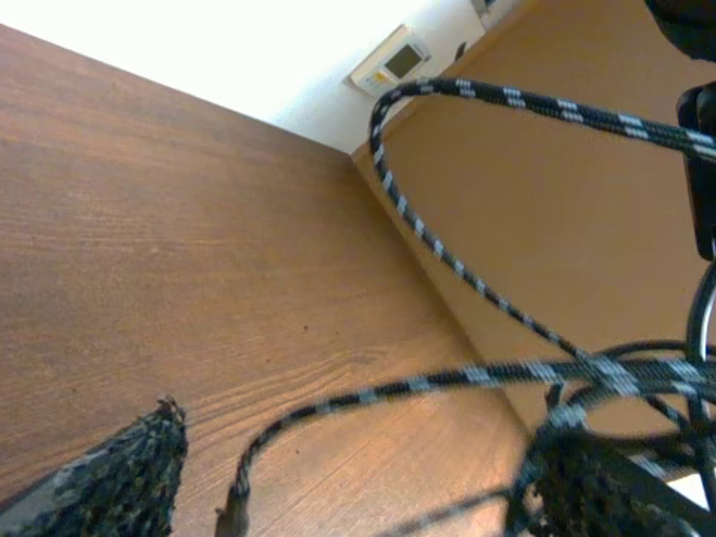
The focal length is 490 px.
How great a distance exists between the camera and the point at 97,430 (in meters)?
0.292

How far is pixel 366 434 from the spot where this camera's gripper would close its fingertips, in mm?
428

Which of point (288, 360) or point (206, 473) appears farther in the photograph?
point (288, 360)

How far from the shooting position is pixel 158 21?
0.526 m

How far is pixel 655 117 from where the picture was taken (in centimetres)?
79.2

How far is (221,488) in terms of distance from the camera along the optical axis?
13.13 inches

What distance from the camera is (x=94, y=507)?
0.216 feet

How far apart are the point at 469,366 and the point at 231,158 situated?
0.532 m

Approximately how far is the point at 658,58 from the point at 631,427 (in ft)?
2.052

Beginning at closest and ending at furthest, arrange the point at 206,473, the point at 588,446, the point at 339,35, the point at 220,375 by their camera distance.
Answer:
1. the point at 588,446
2. the point at 206,473
3. the point at 220,375
4. the point at 339,35

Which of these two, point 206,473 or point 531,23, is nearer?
point 206,473

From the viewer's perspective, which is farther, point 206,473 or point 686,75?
point 686,75

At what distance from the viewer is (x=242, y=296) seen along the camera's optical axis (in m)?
0.476

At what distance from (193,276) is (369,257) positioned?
0.393 metres

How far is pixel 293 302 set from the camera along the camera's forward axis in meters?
0.542

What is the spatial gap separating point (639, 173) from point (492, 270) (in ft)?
0.980

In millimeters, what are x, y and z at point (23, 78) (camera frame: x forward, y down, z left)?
(417, -163, 286)

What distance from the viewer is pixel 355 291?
68.1 centimetres

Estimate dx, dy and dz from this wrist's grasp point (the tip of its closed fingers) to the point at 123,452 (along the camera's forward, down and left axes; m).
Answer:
(-0.020, -0.006, 0.037)

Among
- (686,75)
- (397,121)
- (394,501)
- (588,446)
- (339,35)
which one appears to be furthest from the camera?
(397,121)

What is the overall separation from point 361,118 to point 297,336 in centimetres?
57.1

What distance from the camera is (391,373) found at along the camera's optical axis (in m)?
0.616

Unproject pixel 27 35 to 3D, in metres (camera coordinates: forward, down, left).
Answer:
(0.457, -0.219, 0.310)

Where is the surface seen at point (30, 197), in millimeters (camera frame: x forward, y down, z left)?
(352, -51, 236)

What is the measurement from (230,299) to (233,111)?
372 mm

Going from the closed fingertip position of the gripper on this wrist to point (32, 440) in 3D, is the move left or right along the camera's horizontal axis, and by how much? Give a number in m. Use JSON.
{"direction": "left", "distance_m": 0.176}

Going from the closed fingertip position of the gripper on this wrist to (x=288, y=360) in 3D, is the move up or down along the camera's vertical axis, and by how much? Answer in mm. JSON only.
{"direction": "down", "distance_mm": 55}
